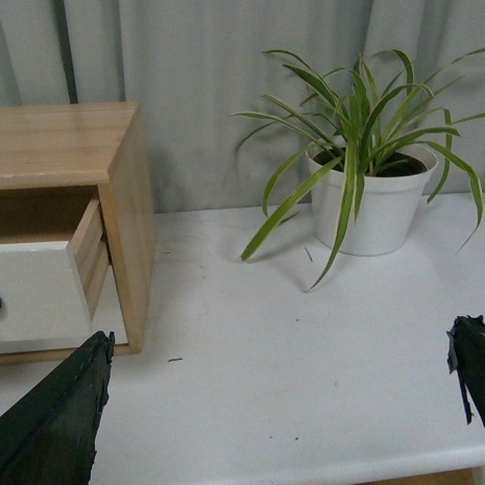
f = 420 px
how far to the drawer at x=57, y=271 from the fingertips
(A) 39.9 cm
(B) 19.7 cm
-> B
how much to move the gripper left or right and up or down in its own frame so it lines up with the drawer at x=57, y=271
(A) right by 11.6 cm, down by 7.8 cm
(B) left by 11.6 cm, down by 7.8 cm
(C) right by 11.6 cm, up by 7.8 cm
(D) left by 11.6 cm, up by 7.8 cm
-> B
